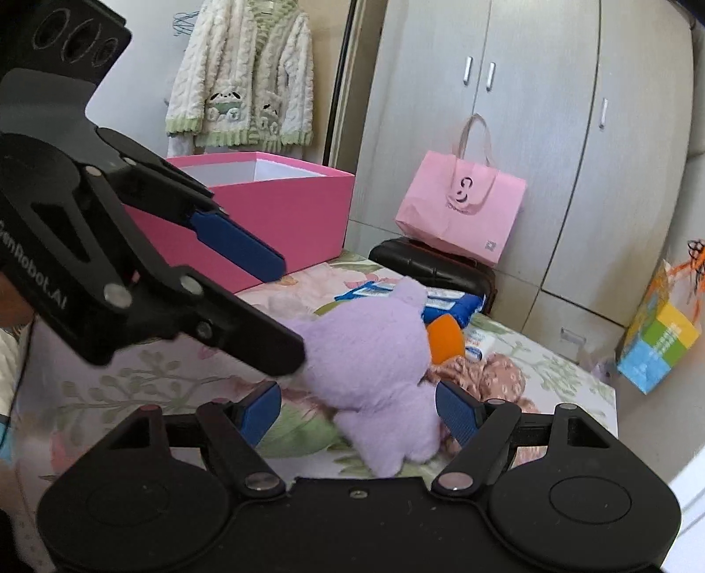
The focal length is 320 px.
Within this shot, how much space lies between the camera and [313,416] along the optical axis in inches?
8.08

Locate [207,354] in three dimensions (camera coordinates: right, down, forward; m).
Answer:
(-0.115, 0.032, 0.233)

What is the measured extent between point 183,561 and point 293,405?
179 millimetres

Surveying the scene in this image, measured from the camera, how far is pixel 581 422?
7.3 centimetres

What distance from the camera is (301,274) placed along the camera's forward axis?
0.371 m

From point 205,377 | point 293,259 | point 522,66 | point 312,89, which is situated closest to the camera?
point 205,377

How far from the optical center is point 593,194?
722 mm

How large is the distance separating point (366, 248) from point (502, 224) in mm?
518

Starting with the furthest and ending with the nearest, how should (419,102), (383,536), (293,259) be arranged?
1. (419,102)
2. (293,259)
3. (383,536)

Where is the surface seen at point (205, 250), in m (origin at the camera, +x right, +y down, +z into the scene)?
(-0.131, -0.054, 0.260)

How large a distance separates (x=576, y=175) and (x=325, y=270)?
32.37 inches

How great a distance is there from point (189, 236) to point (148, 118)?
4.934ft

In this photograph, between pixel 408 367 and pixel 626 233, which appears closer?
pixel 408 367

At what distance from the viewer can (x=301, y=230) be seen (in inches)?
13.75

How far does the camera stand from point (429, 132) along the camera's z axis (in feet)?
2.942

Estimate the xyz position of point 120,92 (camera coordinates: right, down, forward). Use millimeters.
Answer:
(-1067, -993, 933)

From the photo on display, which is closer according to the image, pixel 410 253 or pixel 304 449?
pixel 304 449

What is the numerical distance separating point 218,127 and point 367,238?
2.158 feet

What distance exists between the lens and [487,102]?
77.1 centimetres

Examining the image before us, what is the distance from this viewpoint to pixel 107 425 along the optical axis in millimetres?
152

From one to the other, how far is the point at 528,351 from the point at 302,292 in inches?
9.76

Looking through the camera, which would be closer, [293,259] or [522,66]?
[293,259]

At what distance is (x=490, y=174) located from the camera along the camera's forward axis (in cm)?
79.9
